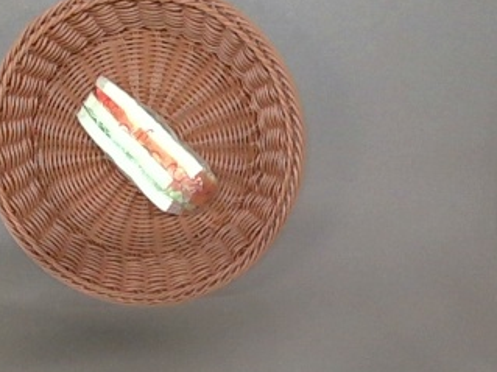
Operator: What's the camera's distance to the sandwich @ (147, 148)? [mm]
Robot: Approximately 507 mm.
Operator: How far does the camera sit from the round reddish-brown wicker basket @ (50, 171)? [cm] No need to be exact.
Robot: Around 60 cm.
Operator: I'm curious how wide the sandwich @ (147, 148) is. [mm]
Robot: Around 53 mm, I'd say.
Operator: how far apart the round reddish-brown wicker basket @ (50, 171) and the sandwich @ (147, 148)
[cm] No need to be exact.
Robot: 14 cm or so.
